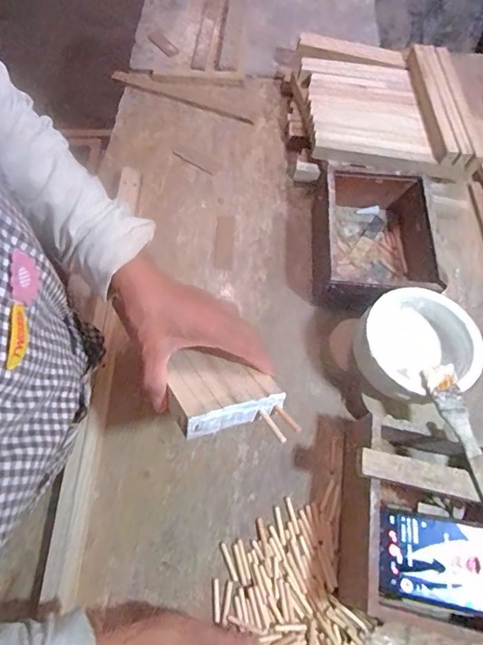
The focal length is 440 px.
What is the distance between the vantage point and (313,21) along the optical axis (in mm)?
921

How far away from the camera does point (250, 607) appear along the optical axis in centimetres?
49.3

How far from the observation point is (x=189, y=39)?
866 mm

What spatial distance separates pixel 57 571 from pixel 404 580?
351mm

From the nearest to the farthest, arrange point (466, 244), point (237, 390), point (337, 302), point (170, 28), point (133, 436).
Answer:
point (237, 390) < point (133, 436) < point (337, 302) < point (466, 244) < point (170, 28)

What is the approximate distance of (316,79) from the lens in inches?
29.11

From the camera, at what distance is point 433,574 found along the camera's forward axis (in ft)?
1.515

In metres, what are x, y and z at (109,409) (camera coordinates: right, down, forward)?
(-0.173, 0.110, 0.552)

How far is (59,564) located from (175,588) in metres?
0.129

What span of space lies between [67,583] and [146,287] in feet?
1.094

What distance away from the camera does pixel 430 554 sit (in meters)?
0.469

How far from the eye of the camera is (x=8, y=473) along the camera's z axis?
282 millimetres

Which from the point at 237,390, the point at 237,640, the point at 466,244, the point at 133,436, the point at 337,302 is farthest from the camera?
the point at 466,244

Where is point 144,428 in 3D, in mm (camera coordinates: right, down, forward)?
(-127, 132, 552)

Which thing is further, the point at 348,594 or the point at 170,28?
the point at 170,28

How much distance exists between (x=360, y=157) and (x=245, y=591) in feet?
1.928

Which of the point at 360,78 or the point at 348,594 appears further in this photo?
the point at 360,78

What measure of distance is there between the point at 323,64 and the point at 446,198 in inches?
11.82

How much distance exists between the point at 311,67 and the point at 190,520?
0.718 m

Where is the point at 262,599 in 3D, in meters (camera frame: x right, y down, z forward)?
(0.016, 0.294, 0.497)

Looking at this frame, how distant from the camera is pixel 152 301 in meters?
0.396

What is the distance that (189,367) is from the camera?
0.425 meters

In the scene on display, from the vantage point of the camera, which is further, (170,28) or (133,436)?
(170,28)
